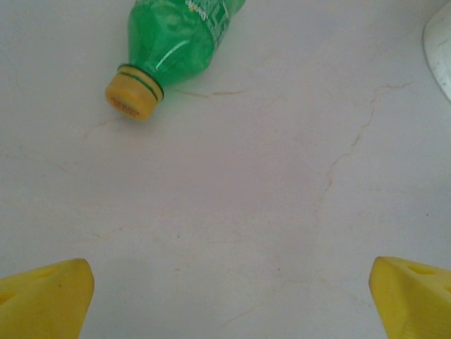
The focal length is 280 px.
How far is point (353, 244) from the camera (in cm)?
21.9
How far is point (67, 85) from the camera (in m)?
0.186
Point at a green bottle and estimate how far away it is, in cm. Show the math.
Pixel: (176, 35)
Endpoints: (128, 25), (205, 69)
Span in pixels = √((205 - 128)² + (69 - 25)²) = 89 px
Physical span ≈ 5.5 cm
Distance from the camera = focal length × physical span / span in pixels = 280 × 5.5 / 89 = 17.3 cm
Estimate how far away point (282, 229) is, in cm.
20.3
